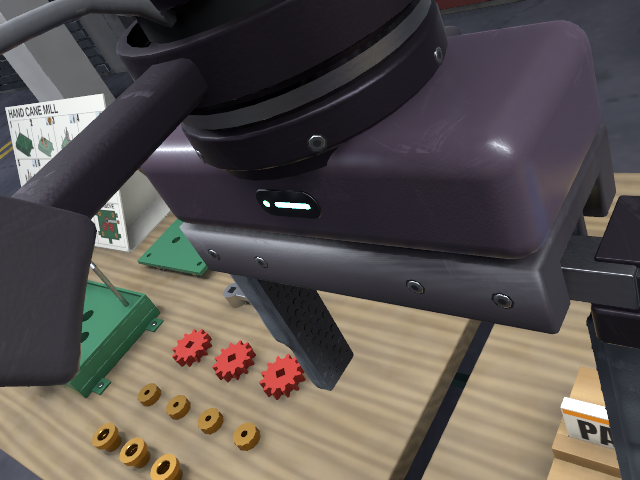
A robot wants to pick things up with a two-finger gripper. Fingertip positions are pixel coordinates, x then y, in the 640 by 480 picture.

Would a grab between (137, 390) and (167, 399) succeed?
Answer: Yes

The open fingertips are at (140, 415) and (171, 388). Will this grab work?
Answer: No

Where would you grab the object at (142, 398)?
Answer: [[136, 410], [165, 382]]

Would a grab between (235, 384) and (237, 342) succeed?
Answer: Yes

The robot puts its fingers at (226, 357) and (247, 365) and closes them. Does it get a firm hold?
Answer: No

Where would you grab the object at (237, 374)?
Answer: [[211, 383], [259, 343]]

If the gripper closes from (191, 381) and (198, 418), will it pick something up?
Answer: No

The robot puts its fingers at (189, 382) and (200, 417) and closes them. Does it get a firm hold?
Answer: No

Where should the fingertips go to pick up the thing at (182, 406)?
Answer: [[164, 423], [195, 394]]

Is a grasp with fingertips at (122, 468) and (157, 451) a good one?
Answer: Yes

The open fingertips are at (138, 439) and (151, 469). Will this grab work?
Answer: Yes

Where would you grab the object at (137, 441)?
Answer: [[123, 476], [156, 439]]

